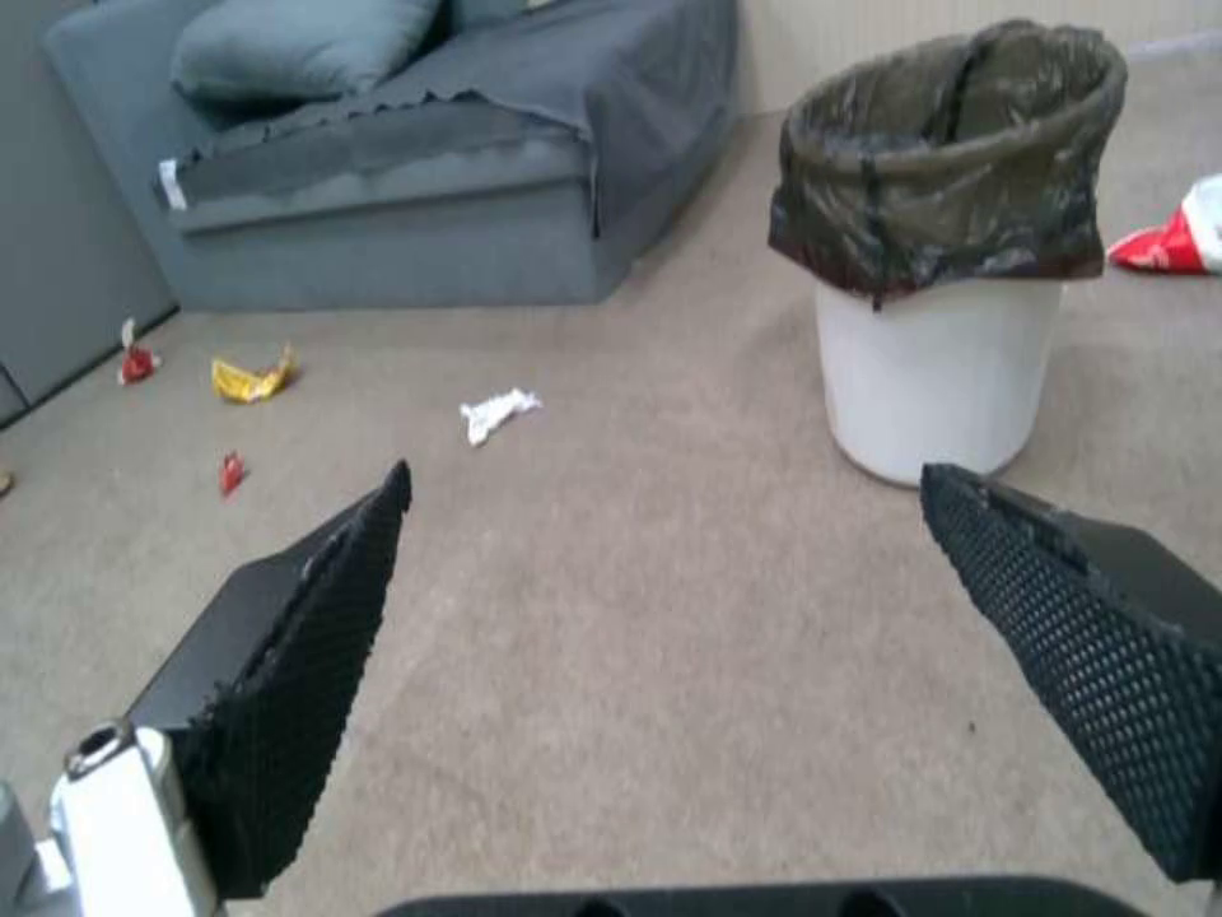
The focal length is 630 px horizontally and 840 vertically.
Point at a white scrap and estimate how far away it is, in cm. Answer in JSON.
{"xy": [498, 414], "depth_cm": 91.1}
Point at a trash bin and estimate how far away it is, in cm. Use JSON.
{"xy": [941, 307], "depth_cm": 51.9}
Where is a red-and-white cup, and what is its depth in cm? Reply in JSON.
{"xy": [135, 363], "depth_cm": 150.6}
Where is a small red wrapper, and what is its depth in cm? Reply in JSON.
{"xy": [231, 471], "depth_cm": 102.3}
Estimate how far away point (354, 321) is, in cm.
139.0
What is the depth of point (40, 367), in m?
1.580
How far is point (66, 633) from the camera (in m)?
0.846
